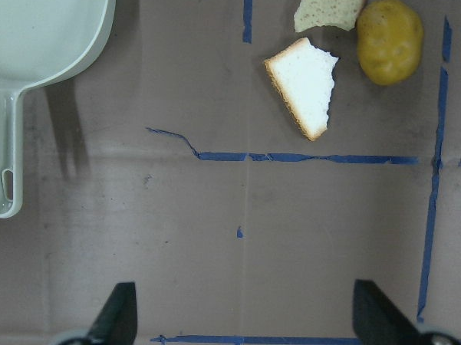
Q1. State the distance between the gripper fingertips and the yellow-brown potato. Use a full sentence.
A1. The yellow-brown potato is located 13.1 in from the end effector's fingertips.

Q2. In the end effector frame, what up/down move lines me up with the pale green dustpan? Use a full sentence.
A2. In end-effector coordinates, the vertical delta from the gripper's pointing axis to the pale green dustpan is 7.4 in up.

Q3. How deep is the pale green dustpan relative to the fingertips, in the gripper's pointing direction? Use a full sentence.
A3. In the gripper's forward direction, the gap from the tips to the pale green dustpan measures 10.8 in.

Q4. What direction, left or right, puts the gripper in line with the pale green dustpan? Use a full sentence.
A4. In this image, the pale green dustpan sits on the gripper's left.

